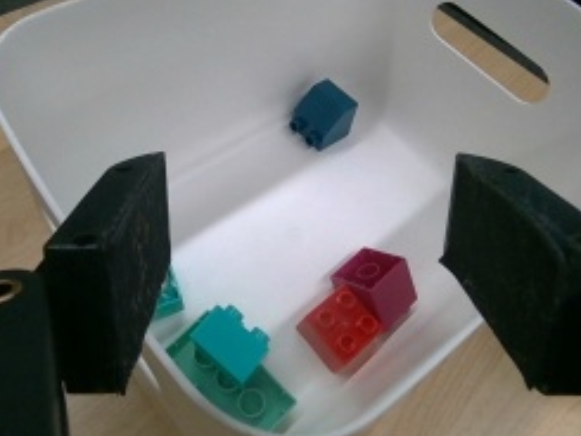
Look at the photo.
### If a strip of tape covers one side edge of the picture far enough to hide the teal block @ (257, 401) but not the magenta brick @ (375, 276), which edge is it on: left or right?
left

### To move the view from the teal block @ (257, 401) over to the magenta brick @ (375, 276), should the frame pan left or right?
right

